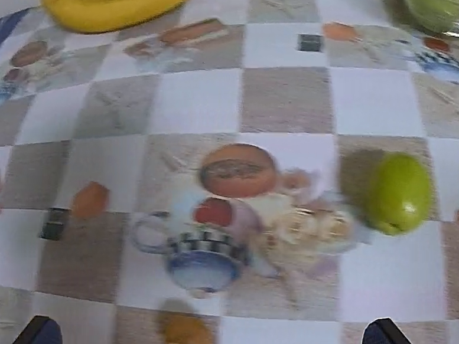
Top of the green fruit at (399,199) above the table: 0.03 m
